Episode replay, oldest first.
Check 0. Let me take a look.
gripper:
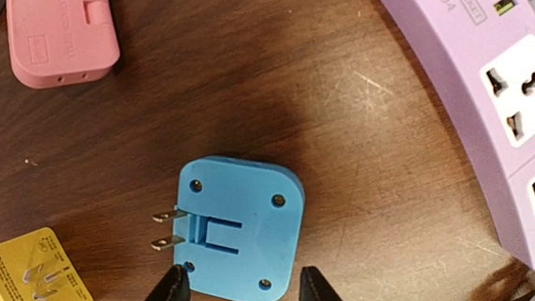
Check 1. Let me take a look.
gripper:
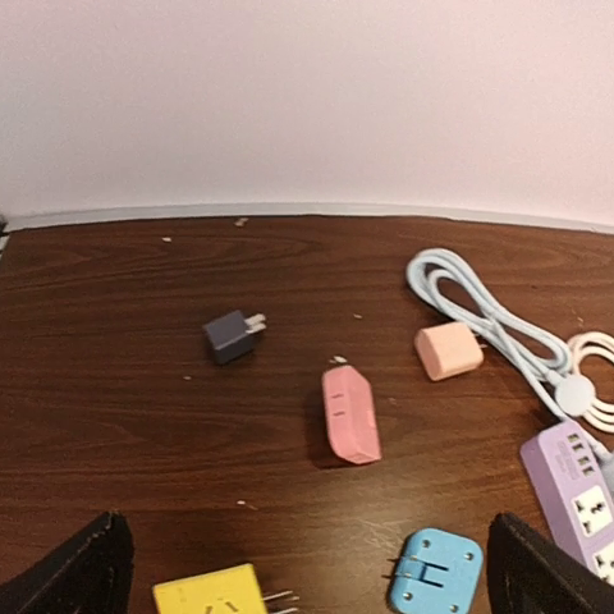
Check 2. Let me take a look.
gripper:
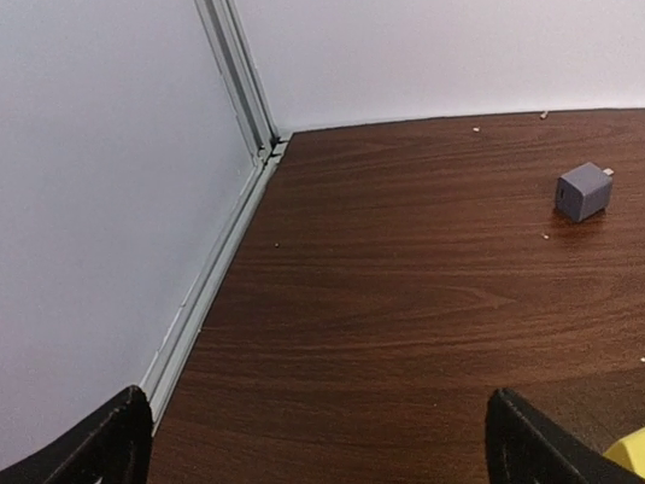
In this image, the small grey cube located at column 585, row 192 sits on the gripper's right.
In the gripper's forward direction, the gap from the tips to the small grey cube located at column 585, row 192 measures 0.155 meters.
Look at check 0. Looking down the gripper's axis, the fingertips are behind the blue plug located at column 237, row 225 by 0.037 meters.
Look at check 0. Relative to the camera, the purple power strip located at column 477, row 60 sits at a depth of 0.093 meters.
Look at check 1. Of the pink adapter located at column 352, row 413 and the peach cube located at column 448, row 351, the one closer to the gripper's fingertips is the pink adapter.
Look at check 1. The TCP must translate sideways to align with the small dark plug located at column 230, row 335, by 0.062 meters left.
